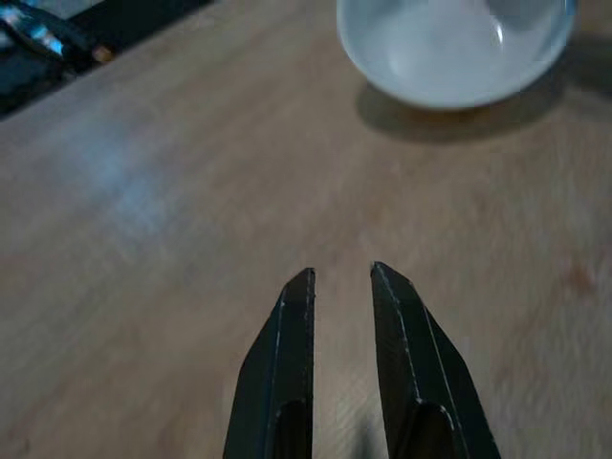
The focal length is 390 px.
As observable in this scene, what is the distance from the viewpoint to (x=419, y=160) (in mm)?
239

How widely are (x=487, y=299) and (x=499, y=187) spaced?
2.84 inches

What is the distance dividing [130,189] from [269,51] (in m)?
0.19

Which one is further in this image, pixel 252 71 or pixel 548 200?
pixel 252 71

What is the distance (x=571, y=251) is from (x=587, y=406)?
0.07 metres

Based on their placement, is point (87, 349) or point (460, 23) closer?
point (87, 349)

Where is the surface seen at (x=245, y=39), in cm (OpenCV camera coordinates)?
(-6.6, -19.6, 40.5)

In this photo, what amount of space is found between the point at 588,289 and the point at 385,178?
11.6 centimetres

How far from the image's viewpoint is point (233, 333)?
186 mm

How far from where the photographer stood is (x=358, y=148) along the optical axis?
25.6 cm

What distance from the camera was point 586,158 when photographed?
0.21 metres

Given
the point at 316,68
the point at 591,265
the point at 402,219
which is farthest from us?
the point at 316,68

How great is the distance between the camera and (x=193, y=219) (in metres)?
0.24

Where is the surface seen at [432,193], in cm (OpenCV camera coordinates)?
(7.0, -2.0, 22.0)

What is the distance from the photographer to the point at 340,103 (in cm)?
29.0

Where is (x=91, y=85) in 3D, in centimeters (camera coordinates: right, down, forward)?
(-23.0, -15.1, 41.0)

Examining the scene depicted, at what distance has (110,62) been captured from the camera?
0.44m

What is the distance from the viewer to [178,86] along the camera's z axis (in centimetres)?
36.7

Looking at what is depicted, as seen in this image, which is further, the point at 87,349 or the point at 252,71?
the point at 252,71

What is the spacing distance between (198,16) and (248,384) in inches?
20.27

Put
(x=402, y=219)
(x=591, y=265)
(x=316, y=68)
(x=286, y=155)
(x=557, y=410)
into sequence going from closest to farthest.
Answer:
(x=557, y=410), (x=591, y=265), (x=402, y=219), (x=286, y=155), (x=316, y=68)

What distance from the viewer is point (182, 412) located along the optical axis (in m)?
0.17

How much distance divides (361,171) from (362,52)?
0.10 metres
